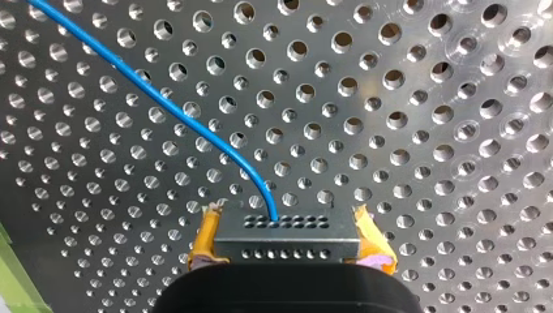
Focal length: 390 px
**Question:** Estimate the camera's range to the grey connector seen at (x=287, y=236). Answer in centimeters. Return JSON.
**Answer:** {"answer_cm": 11.2}

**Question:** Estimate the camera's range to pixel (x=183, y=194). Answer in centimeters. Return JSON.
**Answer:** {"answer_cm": 23.3}

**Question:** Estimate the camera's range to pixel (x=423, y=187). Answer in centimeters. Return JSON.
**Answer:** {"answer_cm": 20.2}

